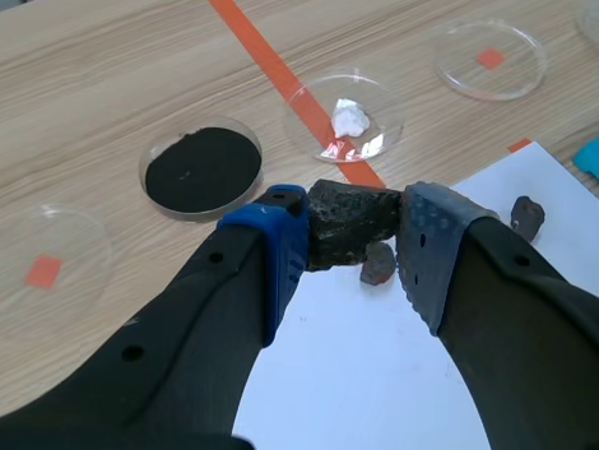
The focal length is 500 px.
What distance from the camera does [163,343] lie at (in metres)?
0.078

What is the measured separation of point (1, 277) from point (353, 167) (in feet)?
0.792

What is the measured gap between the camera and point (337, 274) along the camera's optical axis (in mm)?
312

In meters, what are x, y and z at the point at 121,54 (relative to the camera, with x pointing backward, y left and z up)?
(-0.426, 0.152, 0.147)

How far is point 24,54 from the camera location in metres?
0.430

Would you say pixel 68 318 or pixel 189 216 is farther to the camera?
pixel 189 216

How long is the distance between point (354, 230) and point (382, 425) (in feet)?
0.573

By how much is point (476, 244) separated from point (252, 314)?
49 millimetres

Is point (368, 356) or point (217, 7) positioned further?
point (217, 7)

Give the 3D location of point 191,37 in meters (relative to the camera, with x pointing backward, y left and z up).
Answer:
(-0.434, 0.094, 0.164)

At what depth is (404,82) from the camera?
39.6 centimetres

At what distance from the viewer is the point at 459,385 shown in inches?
10.78

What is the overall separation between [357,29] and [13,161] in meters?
0.296

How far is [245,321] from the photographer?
0.348ft

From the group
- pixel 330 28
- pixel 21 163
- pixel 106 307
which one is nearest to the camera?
pixel 106 307

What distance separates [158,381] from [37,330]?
27.1cm

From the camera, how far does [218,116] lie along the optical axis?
0.384 metres

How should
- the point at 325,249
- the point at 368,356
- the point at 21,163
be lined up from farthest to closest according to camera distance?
the point at 21,163 → the point at 368,356 → the point at 325,249

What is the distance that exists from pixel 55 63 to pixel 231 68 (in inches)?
5.98

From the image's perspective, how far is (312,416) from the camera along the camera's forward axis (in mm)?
271

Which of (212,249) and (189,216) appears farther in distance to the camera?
(189,216)

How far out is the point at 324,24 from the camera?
17.16 inches

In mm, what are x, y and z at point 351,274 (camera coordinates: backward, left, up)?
(-312, -32, -31)
